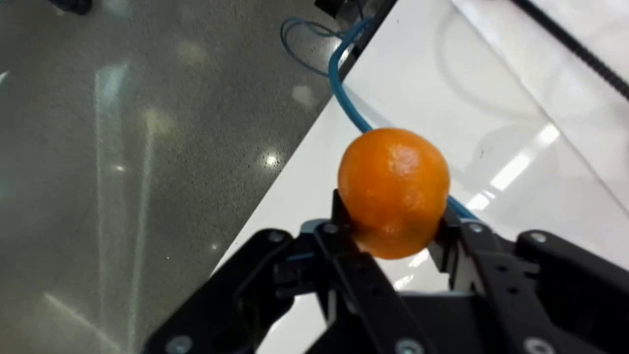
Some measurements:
How far is the fruit from me, looking through this camera (inches)? Digits only.
5.6
Before I do anything, I need to know how wide the fruit is. (in inches) Digits only.
1.8
